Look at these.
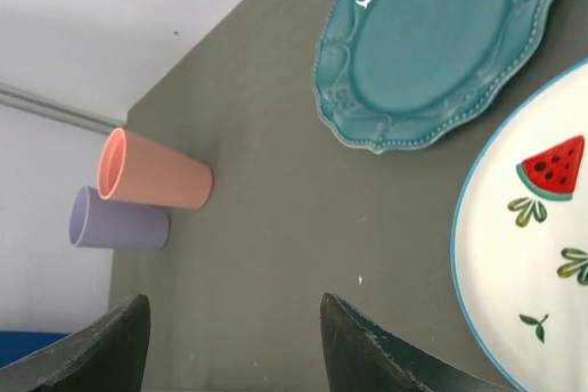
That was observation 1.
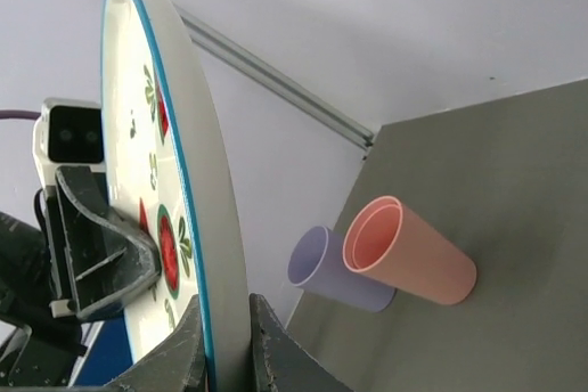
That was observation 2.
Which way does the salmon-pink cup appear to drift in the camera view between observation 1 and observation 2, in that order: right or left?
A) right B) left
A
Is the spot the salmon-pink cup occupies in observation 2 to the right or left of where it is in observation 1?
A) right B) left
A
